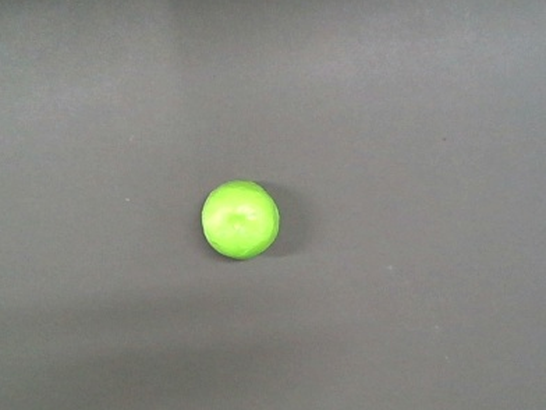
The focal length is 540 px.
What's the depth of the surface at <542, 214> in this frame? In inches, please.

22.3 inches

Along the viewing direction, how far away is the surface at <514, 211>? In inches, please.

22.3 inches

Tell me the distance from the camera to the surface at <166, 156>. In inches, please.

22.6 inches

